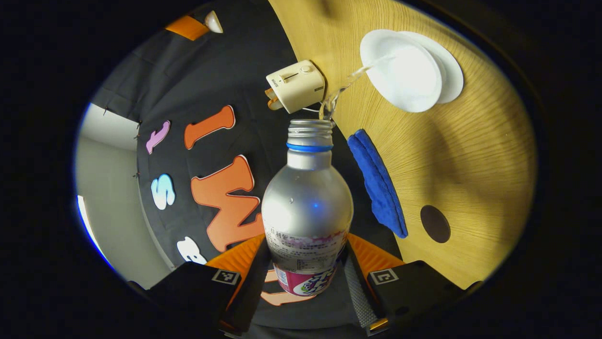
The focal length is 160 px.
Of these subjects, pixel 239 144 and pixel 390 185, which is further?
pixel 239 144

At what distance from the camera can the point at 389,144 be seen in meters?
0.258

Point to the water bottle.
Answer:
[307, 207]

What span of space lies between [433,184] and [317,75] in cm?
40.9

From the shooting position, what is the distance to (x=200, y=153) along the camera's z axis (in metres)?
0.606

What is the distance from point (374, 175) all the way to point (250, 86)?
24.65 inches

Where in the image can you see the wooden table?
(476, 155)

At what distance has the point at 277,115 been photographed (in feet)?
1.975

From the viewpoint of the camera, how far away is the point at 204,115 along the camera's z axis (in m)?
0.576

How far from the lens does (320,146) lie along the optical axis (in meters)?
0.082

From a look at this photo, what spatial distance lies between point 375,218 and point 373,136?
323mm

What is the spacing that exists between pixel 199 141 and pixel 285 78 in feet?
1.671

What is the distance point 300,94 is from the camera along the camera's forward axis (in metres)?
0.405

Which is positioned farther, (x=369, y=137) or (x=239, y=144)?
(x=239, y=144)

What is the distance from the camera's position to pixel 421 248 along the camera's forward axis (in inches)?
10.08

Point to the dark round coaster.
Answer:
(435, 223)

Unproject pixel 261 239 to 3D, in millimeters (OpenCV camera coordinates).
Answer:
(-35, 68, 117)

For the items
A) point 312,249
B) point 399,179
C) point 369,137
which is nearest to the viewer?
point 312,249

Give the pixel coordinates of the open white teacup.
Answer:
(404, 75)

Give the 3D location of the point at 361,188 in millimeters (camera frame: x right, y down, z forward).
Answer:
(204, 74, 490)

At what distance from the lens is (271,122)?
60.7 cm
